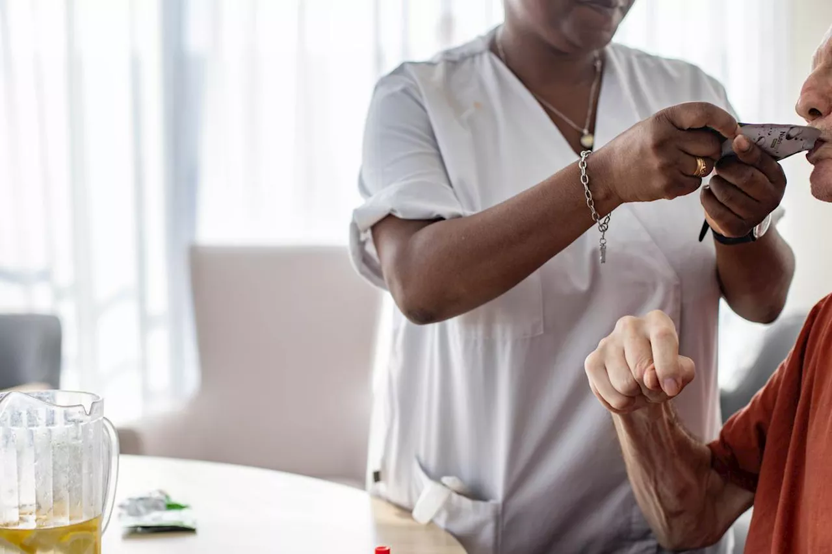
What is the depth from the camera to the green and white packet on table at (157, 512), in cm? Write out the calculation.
Opposite edges: (118, 513), (191, 510)
True size across the view ≈ 9.6 cm
Size in pixels = √((191 - 118)² + (513 - 510)²) = 73 px
Focal length ≈ 920 px
Distance = focal length × true size / size in pixels = 920 × 9.6 / 73 = 121.0 cm
